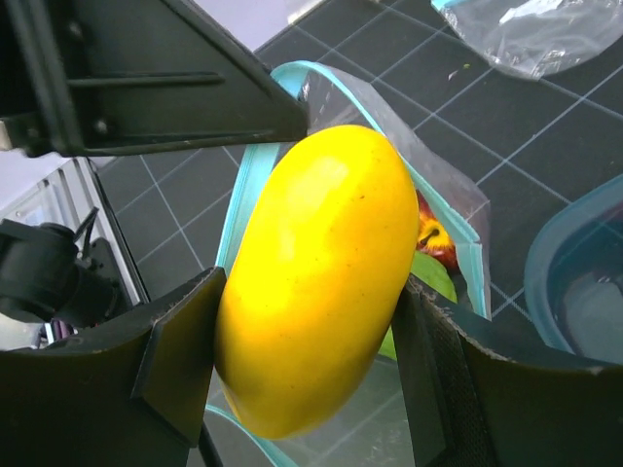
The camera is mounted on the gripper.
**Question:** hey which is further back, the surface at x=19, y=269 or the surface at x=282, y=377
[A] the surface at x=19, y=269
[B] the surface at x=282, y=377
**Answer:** [A] the surface at x=19, y=269

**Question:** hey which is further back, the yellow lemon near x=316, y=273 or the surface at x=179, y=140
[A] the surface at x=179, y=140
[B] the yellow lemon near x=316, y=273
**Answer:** [A] the surface at x=179, y=140

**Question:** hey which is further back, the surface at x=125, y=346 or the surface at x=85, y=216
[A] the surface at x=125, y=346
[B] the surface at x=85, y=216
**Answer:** [B] the surface at x=85, y=216

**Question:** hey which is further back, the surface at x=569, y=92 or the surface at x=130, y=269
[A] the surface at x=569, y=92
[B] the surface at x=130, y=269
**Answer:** [B] the surface at x=130, y=269

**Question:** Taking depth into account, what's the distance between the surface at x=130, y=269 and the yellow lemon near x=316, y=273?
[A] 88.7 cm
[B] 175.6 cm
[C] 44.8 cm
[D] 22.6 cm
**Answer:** [C] 44.8 cm

